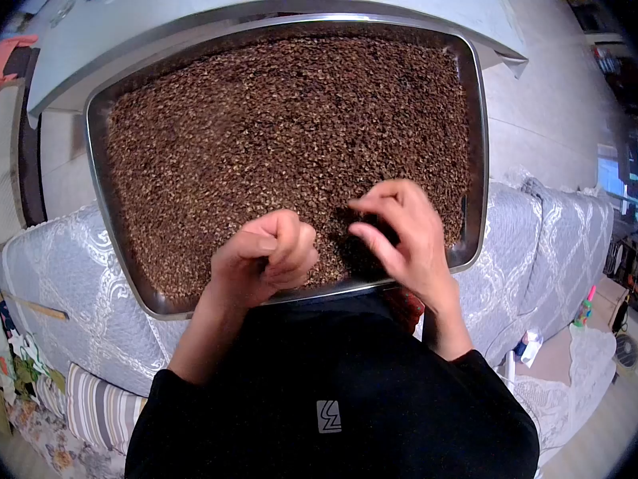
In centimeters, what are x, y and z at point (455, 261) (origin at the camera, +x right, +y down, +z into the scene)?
(23.2, 3.7, 37.1)

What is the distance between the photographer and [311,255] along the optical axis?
0.749ft

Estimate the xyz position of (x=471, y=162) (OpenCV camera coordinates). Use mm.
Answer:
(249, -125, 328)

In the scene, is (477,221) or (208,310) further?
(477,221)

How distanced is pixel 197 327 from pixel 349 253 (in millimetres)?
239

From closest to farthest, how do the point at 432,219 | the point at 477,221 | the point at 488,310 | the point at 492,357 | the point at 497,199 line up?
1. the point at 432,219
2. the point at 477,221
3. the point at 497,199
4. the point at 488,310
5. the point at 492,357

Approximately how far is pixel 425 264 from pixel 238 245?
0.598 feet

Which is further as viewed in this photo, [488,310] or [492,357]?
[492,357]

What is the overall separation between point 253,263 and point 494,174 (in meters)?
0.947

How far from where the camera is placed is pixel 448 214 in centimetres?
36.5

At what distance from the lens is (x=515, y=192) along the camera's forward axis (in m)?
0.502

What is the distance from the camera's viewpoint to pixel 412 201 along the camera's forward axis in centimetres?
24.4

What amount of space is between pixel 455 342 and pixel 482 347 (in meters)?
0.480

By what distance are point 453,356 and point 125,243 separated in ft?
1.748

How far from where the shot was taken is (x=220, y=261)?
203 mm

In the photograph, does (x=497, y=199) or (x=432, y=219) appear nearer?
(x=432, y=219)

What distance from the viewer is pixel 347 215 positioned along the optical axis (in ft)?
1.084

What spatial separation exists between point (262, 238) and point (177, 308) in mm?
288

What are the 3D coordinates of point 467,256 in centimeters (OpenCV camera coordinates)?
(25.3, 2.7, 36.3)

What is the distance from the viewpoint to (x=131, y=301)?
0.445m

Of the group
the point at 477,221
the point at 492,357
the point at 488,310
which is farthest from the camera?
the point at 492,357

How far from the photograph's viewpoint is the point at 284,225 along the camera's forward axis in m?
0.209

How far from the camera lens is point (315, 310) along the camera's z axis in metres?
0.347
